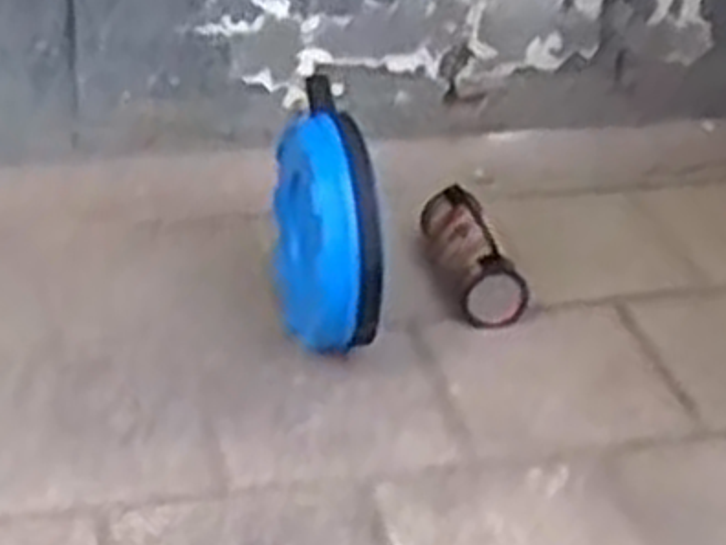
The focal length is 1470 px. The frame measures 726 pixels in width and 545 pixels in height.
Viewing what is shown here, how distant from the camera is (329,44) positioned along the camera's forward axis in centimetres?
184.8

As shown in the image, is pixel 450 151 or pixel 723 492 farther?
pixel 450 151

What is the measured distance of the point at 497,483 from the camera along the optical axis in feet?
4.748

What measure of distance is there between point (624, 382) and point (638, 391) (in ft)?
0.058

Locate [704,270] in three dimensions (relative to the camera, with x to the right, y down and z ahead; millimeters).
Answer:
(413, -3, 1785)

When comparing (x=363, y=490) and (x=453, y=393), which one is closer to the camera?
(x=363, y=490)

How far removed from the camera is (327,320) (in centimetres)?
156.1

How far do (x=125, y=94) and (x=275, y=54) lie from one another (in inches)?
7.70

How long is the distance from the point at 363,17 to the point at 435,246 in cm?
33.3

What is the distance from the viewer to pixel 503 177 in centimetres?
195.7

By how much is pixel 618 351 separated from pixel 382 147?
49.7 centimetres

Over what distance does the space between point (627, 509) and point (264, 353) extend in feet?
1.359

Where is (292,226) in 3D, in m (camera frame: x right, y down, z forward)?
(-0.078, -0.051, 1.616)

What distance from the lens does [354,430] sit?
1.481 meters

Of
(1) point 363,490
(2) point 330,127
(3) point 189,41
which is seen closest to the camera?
(1) point 363,490

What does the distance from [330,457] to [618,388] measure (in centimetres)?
31.9

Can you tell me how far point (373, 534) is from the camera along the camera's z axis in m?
1.357

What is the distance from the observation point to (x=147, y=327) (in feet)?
5.185

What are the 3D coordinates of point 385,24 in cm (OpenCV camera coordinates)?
(2.9, -31.4, 185.2)

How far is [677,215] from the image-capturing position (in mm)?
1736

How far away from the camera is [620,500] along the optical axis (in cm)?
144.4

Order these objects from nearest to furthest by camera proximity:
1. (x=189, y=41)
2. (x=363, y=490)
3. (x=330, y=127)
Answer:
1. (x=363, y=490)
2. (x=330, y=127)
3. (x=189, y=41)

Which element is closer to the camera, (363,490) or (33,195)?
(363,490)
